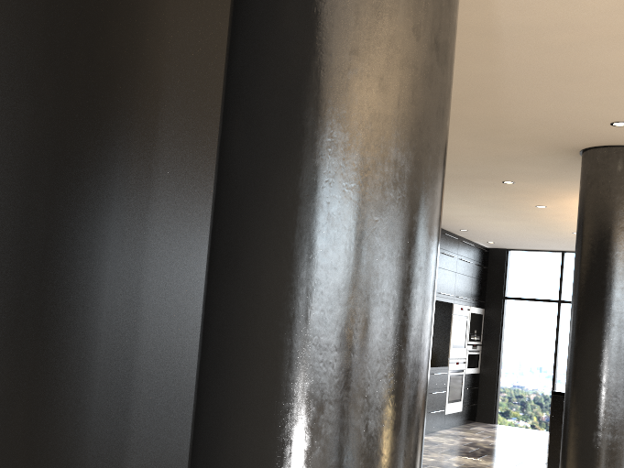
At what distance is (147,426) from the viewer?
203 centimetres

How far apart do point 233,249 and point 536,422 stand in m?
10.3

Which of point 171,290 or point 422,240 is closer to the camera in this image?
point 422,240

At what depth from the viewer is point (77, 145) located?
149 centimetres

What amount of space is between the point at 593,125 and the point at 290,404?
11.7 feet

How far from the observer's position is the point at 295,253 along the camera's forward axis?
1690mm

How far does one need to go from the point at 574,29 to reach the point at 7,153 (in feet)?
8.63

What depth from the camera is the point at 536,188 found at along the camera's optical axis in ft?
22.1

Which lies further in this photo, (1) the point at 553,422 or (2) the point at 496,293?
(2) the point at 496,293

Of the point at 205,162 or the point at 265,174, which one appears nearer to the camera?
the point at 265,174

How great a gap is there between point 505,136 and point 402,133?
138 inches

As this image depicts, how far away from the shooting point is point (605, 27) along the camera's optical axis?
323cm

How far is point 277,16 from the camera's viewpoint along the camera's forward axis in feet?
5.84

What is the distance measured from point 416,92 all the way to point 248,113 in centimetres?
37

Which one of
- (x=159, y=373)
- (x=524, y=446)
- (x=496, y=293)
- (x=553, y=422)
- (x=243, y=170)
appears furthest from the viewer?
(x=496, y=293)

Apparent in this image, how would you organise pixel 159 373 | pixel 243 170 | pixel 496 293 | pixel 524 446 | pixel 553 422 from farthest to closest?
pixel 496 293
pixel 524 446
pixel 553 422
pixel 159 373
pixel 243 170

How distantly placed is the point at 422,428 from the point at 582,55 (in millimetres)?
2302

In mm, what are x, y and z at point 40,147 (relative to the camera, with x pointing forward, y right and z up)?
(1338, -444, 140)

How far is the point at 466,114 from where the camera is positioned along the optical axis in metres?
4.67

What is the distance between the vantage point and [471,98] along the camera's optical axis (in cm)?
434

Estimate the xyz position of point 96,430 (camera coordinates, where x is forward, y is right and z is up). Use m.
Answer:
(1.67, -0.45, -0.41)

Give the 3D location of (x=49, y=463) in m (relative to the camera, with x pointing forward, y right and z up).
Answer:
(1.44, -0.47, -0.42)

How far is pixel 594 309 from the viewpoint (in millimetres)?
5004
